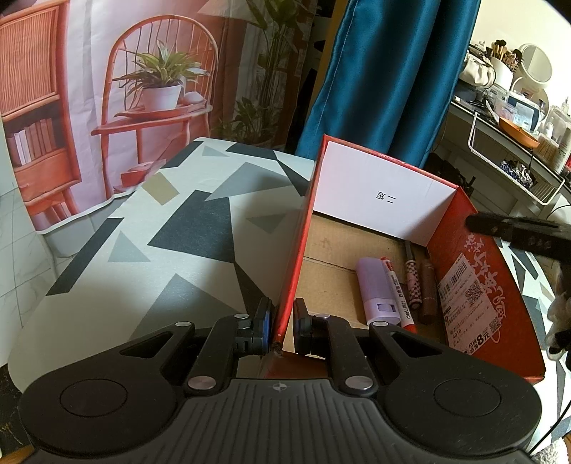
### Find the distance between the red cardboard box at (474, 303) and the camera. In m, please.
Close to 0.221 metres.

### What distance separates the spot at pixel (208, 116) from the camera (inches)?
Looks like 37.8 inches.

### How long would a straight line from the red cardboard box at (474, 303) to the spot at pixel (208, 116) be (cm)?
104.7 centimetres or so.

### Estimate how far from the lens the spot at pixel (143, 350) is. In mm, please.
The camera is 71 millimetres from the spot at pixel (143, 350).

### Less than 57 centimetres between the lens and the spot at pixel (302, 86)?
no

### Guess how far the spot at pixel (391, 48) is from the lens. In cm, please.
Estimated at 37.9 centimetres.

